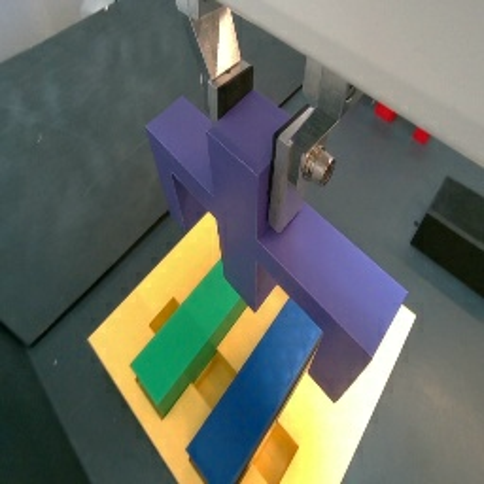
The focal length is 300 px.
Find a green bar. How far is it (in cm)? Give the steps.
Position in the image: (186, 345)
Opposite edges: (170, 320), (213, 356)
Apparent size = √((213 - 170)² + (356 - 320)²) = 56 px
Physical size ≈ 4.8 cm
Distance from the camera = focal length · physical size / apparent size = 300 · 4.8 / 56 = 25.7 cm
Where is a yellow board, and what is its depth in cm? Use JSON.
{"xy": [314, 439], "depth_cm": 24.3}
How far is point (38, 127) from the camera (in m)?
0.34
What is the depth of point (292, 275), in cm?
13.5
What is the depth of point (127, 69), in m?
0.39
